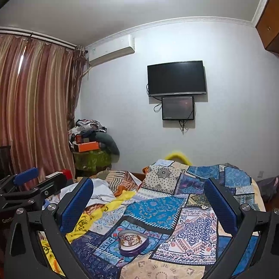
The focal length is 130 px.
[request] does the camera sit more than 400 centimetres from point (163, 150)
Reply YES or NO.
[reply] NO
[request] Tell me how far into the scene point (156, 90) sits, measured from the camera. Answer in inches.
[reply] Estimated at 63.0 inches.
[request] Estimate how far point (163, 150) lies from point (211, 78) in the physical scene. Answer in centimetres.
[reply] About 114.3 centimetres, straight-line.
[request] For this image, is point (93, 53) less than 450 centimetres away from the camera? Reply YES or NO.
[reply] YES
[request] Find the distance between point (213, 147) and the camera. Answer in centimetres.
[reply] Maybe 146.7 centimetres.
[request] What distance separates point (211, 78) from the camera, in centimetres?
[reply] 134.7 centimetres.
